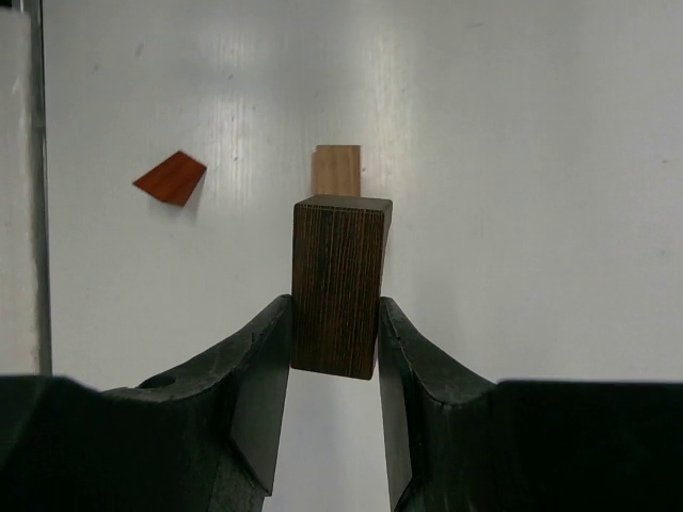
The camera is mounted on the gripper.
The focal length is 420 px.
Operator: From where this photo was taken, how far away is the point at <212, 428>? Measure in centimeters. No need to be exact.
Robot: 7 centimeters
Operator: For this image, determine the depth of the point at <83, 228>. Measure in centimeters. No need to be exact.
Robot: 37 centimeters
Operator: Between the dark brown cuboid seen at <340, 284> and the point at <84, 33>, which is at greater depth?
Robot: the point at <84, 33>
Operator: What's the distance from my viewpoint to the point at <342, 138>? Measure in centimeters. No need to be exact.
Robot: 37 centimeters
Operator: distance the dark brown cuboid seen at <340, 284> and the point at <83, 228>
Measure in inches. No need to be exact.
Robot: 13 inches
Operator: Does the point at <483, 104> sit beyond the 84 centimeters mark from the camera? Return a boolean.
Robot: false
